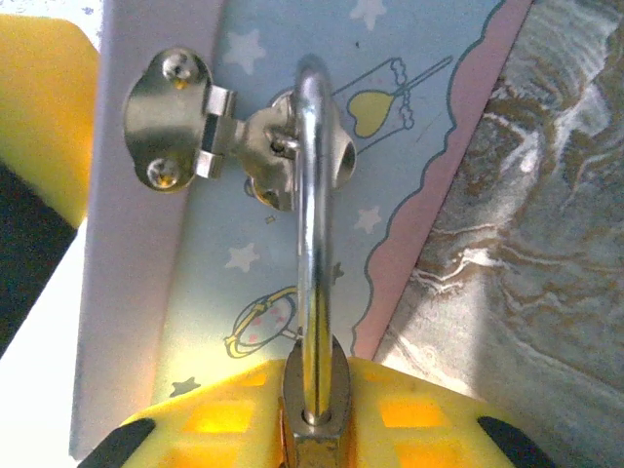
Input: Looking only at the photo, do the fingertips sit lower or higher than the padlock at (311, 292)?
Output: lower
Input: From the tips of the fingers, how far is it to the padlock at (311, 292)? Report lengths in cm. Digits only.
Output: 4.0
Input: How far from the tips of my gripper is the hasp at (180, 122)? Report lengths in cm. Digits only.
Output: 6.6
